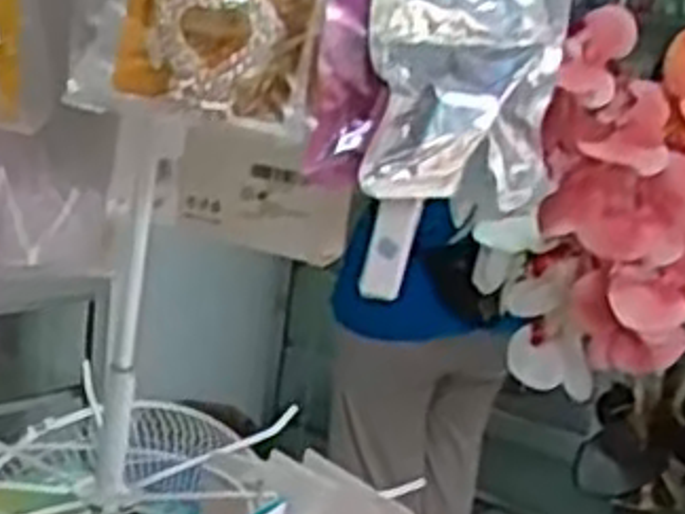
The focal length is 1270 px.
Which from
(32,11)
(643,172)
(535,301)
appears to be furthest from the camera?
(535,301)

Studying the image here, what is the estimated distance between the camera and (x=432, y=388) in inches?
99.79

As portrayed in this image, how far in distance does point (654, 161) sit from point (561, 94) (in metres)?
0.098

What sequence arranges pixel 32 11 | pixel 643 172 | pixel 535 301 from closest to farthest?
1. pixel 32 11
2. pixel 643 172
3. pixel 535 301

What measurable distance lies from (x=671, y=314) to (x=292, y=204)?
2.377ft

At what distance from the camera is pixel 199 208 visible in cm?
47.5

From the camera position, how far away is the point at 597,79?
3.468 feet

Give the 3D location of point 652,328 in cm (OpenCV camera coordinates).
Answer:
(26.3, 6.3, 112.0)

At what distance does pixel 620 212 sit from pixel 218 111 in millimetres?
823

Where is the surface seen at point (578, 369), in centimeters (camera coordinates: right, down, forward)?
(21.6, 10.4, 119.6)

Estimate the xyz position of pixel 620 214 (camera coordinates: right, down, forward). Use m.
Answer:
(0.230, -0.033, 1.099)

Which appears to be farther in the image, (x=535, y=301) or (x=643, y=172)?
(x=535, y=301)

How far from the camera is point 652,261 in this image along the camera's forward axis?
3.598 ft

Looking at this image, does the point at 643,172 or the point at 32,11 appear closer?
the point at 32,11

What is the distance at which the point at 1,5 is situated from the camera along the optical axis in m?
0.343

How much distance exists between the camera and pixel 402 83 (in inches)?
14.05

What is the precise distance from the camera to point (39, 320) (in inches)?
88.13

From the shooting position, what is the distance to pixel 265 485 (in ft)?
1.549

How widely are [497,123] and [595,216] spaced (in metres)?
0.750

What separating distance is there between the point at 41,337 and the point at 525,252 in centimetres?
126.5

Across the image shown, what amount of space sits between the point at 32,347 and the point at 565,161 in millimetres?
1383

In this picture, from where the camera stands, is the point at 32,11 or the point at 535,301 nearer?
the point at 32,11

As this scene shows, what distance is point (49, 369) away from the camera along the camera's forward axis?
2242 mm
